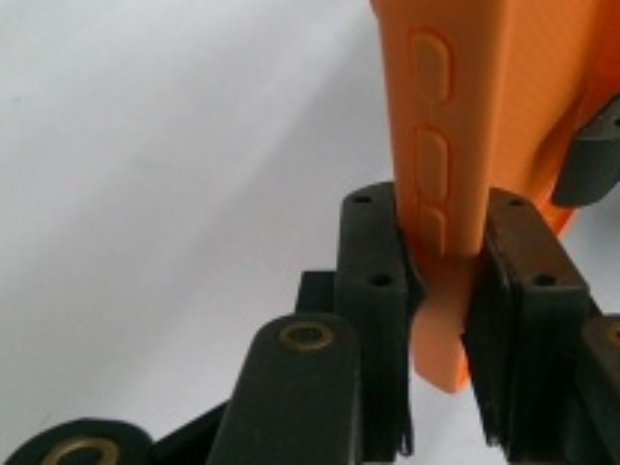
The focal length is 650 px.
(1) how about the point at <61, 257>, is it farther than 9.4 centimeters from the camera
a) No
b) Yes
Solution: b
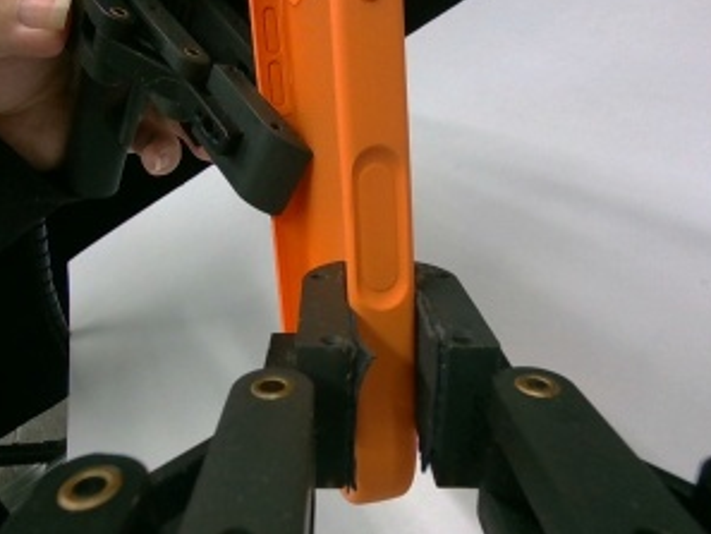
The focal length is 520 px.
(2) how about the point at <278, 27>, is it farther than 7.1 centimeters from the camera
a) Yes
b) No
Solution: a
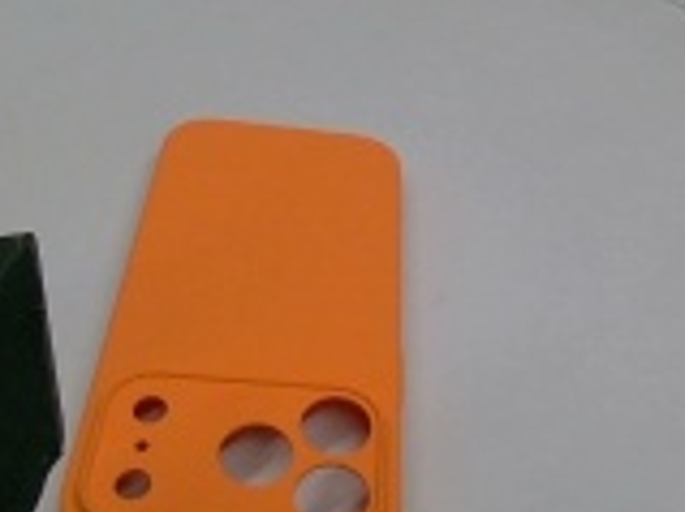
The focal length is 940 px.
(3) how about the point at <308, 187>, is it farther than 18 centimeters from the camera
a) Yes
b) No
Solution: a
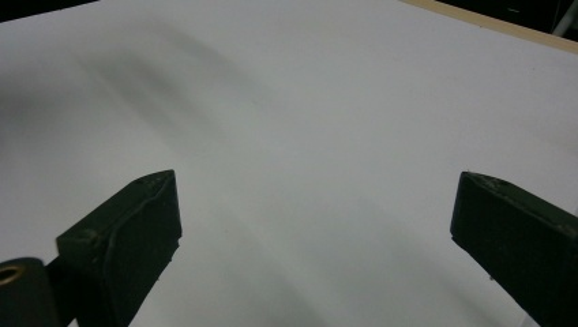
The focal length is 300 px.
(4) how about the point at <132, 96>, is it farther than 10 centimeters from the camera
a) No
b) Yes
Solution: b
